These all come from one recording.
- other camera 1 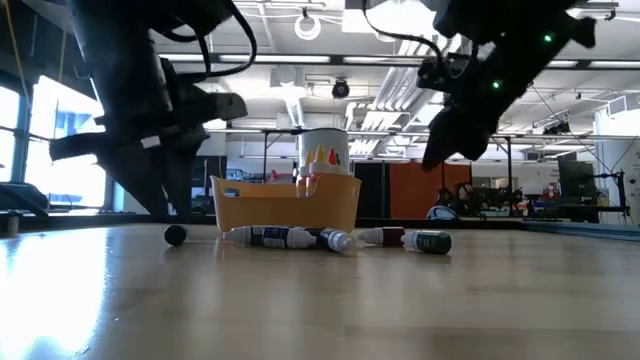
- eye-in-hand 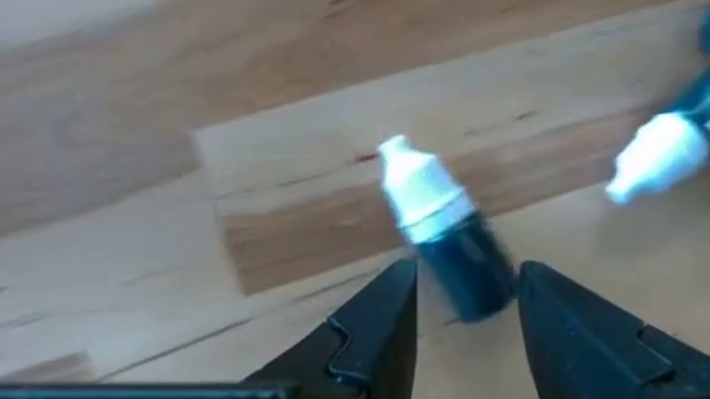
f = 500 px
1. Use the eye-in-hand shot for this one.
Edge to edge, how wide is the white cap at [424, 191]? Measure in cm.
1.7
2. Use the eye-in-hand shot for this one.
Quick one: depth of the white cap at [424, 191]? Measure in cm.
12.2
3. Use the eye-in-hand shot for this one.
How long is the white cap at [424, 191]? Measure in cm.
2.8
